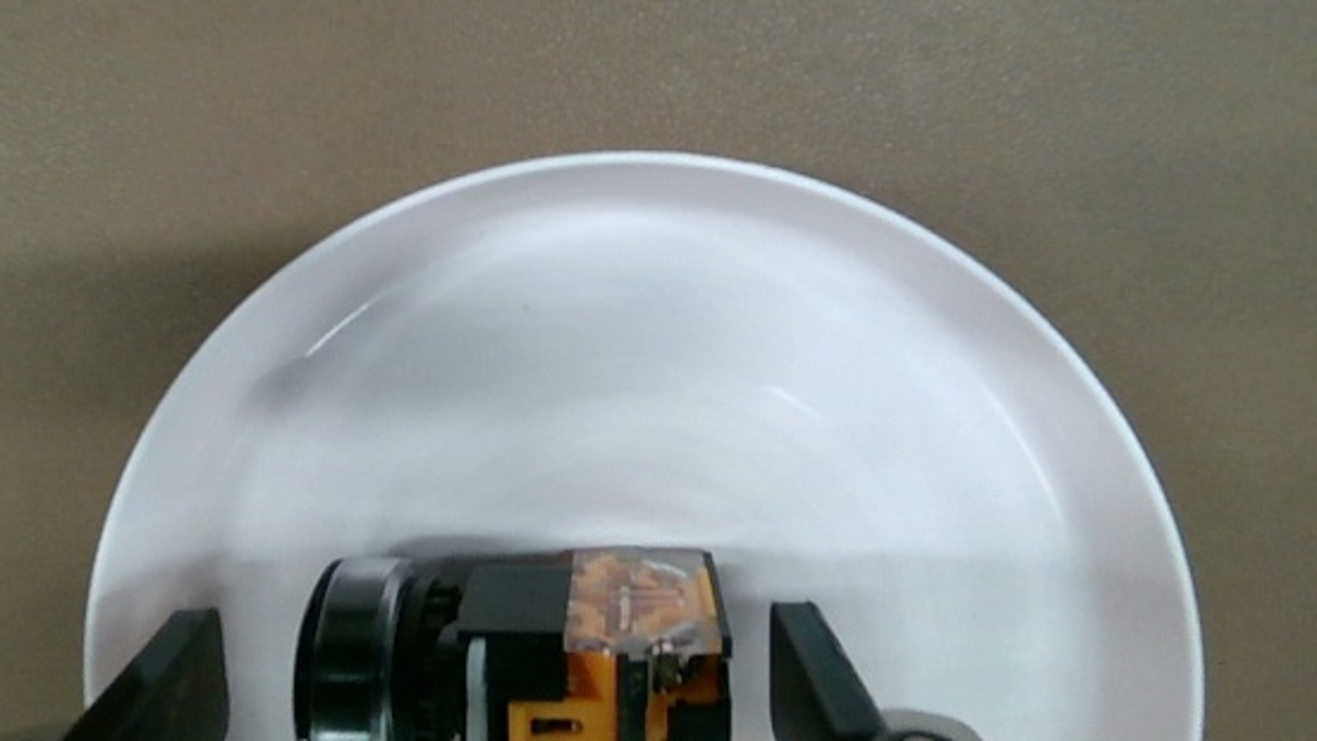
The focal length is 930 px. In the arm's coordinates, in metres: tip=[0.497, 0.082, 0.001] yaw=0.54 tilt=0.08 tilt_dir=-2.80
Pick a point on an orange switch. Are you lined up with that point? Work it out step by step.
Orange switch: at (527, 684)
Spot straight below the gripper: (496, 622)
Error right in the picture ≈ 0.008 m
Error up in the picture ≈ 0.003 m
Picture right, in the arm's axes = (cos(yaw), sin(yaw)) = (cos(0.54), sin(0.54)) = (0.858, 0.514)
Picture up, in the arm's axes = (-sin(yaw), cos(yaw)) = (-0.514, 0.858)
Move = error right × picture right + error up × picture up = 0.008 × (0.858, 0.514) + 0.003 × (-0.514, 0.858) = (0.005, 0.007) m
Goal = tip + move = (0.497, 0.082) + (0.005, 0.007) = (0.502, 0.089) m
Length of the move = √(0.005² + 0.007²) = 0.009 m
Lined up (within 0.02 m)? 0.009 < 0.02, so yes
